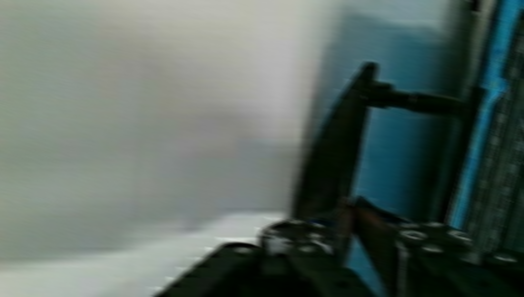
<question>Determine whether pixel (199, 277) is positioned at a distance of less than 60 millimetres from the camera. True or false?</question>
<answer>false</answer>
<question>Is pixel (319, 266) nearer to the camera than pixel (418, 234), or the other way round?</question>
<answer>pixel (319, 266)</answer>
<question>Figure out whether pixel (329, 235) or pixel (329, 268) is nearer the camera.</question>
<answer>pixel (329, 268)</answer>
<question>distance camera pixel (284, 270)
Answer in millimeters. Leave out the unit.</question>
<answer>105</answer>
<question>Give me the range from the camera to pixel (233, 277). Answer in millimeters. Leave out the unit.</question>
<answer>94</answer>
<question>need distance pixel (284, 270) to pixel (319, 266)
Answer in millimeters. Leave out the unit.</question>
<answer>17</answer>
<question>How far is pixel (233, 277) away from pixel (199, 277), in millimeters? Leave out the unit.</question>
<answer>8</answer>
